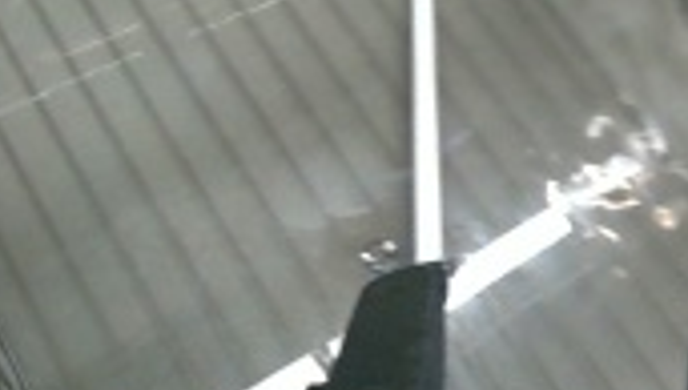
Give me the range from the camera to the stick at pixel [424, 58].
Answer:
Roughly 21.7 centimetres from the viewpoint.
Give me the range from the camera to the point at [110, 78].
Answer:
Roughly 21.7 centimetres from the viewpoint.
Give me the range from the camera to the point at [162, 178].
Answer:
Roughly 20.5 centimetres from the viewpoint.
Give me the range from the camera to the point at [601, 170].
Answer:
Roughly 20.2 centimetres from the viewpoint.
